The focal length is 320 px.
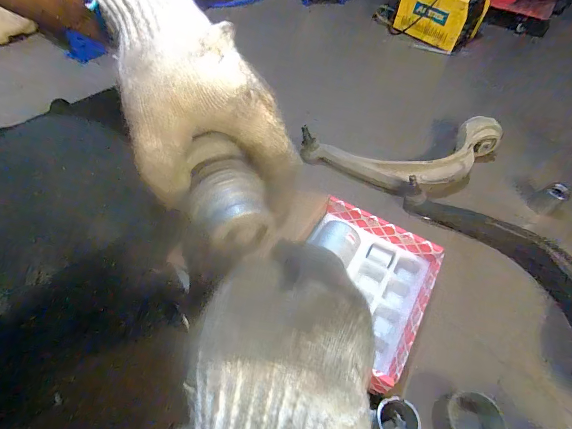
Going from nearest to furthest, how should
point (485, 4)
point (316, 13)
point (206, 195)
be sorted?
point (206, 195) → point (485, 4) → point (316, 13)

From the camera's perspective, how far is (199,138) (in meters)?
0.197

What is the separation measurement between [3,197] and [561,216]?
94.5cm

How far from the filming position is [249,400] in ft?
0.357

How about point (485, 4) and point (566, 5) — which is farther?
point (566, 5)

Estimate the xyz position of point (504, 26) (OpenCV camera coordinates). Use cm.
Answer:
(85.9, -74.3, 126.1)

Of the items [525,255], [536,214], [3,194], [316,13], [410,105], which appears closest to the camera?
[3,194]

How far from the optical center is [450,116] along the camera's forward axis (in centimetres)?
92.3

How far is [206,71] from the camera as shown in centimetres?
17.0

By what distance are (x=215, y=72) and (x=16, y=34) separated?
1362mm

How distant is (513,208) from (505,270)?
20.6 cm

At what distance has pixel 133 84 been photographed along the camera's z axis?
16.3cm

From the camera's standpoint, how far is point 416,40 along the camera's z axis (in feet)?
3.895

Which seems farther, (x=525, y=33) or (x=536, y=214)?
(x=525, y=33)

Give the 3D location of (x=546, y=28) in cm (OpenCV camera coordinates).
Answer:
(98.9, -70.8, 121.3)

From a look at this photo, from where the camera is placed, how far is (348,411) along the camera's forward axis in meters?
0.121

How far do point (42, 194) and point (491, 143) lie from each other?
2.876 ft

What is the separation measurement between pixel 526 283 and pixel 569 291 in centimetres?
6.3

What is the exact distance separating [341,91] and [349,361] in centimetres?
116.0

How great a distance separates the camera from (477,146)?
771 mm

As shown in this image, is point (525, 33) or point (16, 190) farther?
point (525, 33)

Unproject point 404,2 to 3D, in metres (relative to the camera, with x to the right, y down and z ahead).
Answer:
(0.444, -0.796, 1.199)

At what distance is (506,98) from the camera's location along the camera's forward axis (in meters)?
0.808
